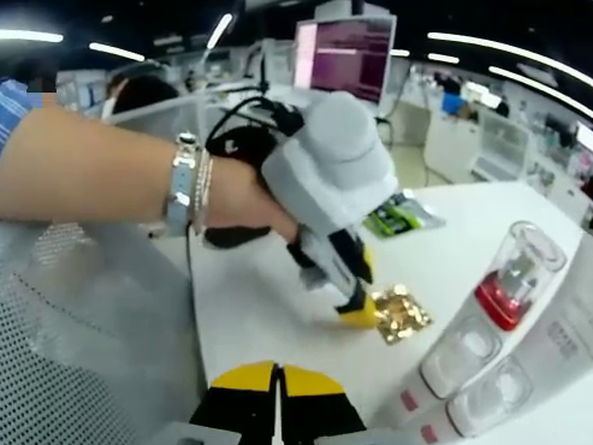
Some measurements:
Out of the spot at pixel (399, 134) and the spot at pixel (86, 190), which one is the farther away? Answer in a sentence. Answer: Between the spot at pixel (399, 134) and the spot at pixel (86, 190), the object deeper in the scene is the spot at pixel (399, 134).
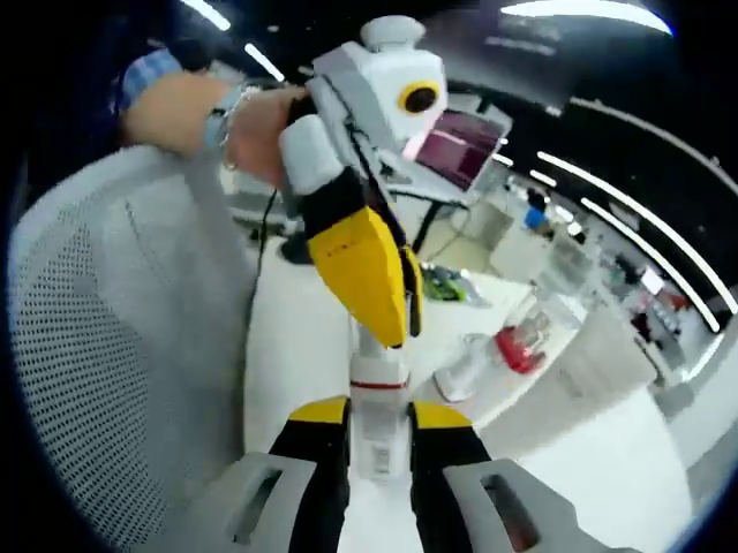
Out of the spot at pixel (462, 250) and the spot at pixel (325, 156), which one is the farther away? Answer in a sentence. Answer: Between the spot at pixel (462, 250) and the spot at pixel (325, 156), the object deeper in the scene is the spot at pixel (462, 250).
